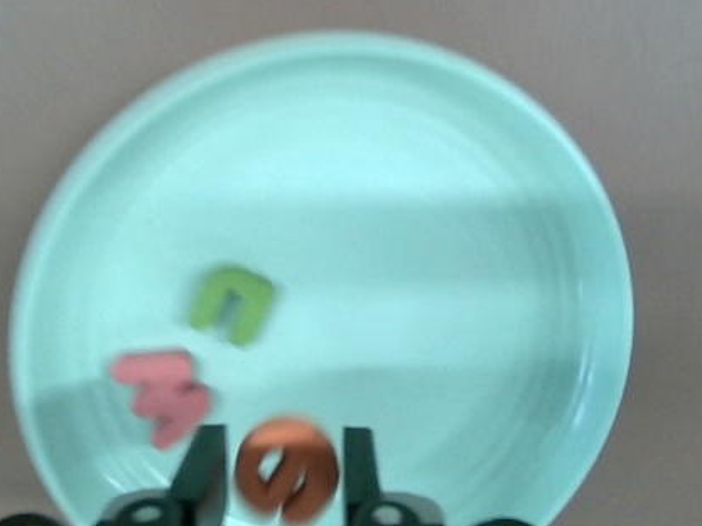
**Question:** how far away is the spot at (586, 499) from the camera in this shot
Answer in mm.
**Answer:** The camera is 268mm from the spot at (586, 499).

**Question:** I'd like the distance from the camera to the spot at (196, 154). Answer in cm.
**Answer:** Approximately 20.3cm.

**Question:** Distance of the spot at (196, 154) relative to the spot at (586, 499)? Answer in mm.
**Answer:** It's about 203mm.

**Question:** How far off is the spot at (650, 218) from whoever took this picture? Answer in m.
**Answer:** About 0.246m.

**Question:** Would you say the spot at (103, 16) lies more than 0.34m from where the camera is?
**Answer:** No

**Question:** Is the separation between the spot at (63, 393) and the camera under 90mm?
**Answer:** No

